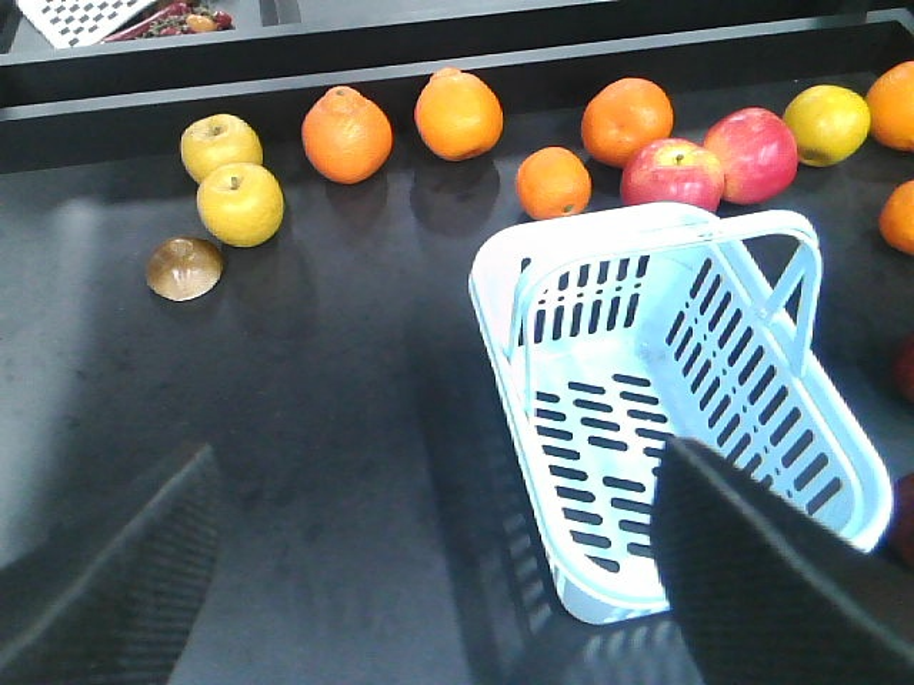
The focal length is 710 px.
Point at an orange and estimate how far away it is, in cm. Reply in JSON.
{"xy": [459, 113], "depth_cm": 72.4}
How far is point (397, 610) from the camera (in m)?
0.499
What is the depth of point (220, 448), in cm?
57.6
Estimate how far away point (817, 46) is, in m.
0.833
